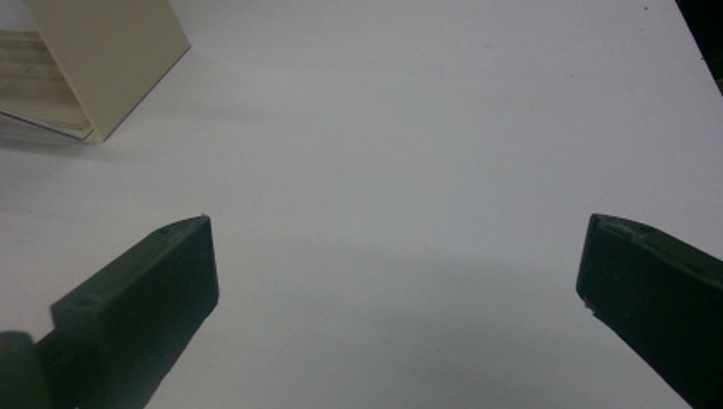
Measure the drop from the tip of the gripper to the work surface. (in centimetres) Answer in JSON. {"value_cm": 6.4}
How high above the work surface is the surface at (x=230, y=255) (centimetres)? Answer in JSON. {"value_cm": 0.0}
